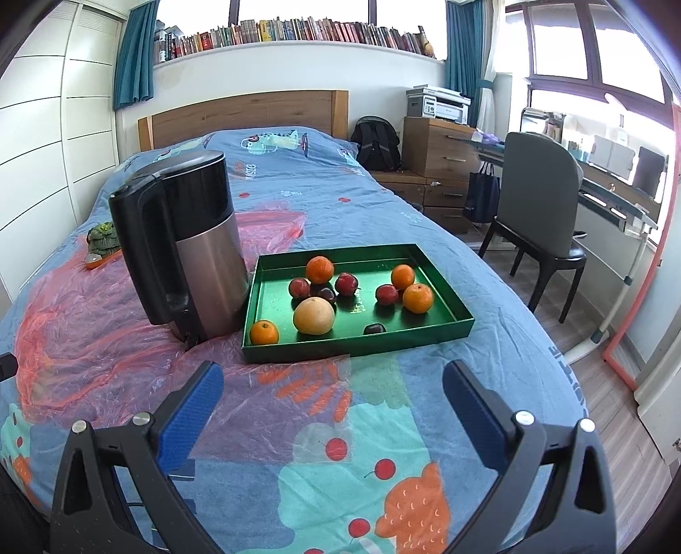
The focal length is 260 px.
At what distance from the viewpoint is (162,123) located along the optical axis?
130.6 centimetres

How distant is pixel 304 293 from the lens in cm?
38.8

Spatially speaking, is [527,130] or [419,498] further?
[527,130]

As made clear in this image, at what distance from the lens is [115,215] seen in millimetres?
159

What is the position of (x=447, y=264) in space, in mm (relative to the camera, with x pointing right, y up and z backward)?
(219, 40, -465)

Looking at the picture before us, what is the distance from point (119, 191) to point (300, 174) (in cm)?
107.5

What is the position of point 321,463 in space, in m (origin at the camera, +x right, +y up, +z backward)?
(-0.010, -0.160, -0.198)

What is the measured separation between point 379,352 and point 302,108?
1758 millimetres

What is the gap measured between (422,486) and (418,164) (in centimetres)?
183.2

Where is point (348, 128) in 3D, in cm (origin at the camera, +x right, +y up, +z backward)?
(11.8, 112.8, -163.7)

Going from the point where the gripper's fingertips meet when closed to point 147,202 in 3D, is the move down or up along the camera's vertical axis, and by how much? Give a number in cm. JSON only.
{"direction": "up", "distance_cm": 11.2}

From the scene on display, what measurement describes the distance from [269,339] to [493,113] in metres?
2.23

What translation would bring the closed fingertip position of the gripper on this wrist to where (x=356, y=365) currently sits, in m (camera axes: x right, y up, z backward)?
(0.026, -0.053, -0.156)

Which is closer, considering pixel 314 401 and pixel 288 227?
pixel 314 401

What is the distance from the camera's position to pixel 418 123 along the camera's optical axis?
1483mm

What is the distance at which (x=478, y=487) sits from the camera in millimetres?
161

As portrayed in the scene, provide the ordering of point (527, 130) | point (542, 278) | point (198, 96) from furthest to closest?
point (198, 96) > point (527, 130) > point (542, 278)

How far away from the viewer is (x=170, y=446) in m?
0.06

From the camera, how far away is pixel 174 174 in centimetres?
20.6

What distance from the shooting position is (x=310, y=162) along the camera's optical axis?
1.25m

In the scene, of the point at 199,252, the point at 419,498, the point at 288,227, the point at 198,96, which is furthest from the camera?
the point at 198,96

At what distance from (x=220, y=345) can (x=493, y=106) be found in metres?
2.29

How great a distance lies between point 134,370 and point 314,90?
1.85m

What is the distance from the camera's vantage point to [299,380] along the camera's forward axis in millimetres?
266

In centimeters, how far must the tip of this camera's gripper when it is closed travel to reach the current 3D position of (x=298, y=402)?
14.7

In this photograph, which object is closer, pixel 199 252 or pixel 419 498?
pixel 419 498

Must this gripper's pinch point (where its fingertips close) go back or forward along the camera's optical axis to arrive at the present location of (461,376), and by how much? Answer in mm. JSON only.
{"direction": "back", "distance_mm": 40}
